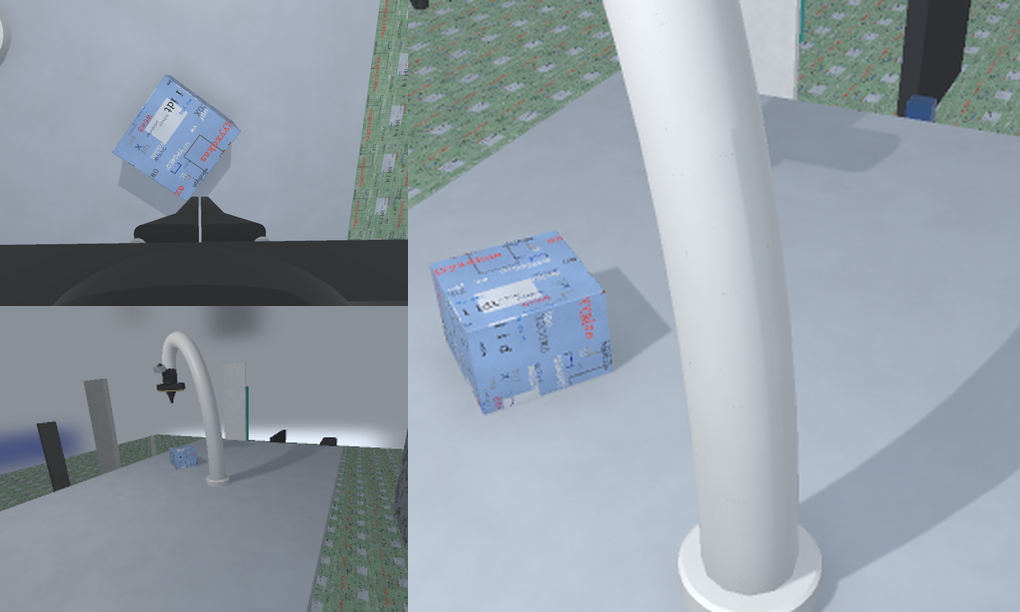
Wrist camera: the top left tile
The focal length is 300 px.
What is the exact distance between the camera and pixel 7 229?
1.510 ft

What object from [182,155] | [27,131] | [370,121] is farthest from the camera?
[370,121]

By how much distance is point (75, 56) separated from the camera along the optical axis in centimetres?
39.9

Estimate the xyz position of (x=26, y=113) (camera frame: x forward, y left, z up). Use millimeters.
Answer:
(416, 248, 56)

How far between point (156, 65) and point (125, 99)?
64 mm

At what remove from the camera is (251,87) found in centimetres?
41.7

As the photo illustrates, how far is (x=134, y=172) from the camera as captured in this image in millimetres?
443

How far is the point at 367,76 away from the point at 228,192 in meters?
0.256

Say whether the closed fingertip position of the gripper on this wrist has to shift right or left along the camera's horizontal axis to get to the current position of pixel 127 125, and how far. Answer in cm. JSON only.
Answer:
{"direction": "left", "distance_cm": 10.7}

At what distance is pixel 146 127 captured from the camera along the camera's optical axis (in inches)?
13.57

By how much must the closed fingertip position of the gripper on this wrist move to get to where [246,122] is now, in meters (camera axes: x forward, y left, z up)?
(0.290, -0.063, 0.066)

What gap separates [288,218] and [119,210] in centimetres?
26.3

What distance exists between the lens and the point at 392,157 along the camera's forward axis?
136.7 centimetres

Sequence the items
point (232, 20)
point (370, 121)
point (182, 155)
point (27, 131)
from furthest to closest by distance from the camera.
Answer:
point (370, 121) → point (27, 131) → point (232, 20) → point (182, 155)

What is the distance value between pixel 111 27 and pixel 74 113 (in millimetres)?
128

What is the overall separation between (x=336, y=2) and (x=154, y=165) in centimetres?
31.7

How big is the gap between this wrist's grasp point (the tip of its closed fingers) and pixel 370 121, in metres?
1.401

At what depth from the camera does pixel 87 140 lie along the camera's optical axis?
0.429 metres

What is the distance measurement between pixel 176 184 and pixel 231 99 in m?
0.145

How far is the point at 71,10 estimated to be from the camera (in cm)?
38.5

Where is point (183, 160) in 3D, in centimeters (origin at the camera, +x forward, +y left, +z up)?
(35.7, 2.5, -1.0)

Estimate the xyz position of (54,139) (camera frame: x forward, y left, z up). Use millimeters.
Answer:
(427, 213, 20)

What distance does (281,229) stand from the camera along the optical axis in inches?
18.69

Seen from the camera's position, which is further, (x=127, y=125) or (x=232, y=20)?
(x=127, y=125)

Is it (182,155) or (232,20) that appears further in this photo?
(232,20)
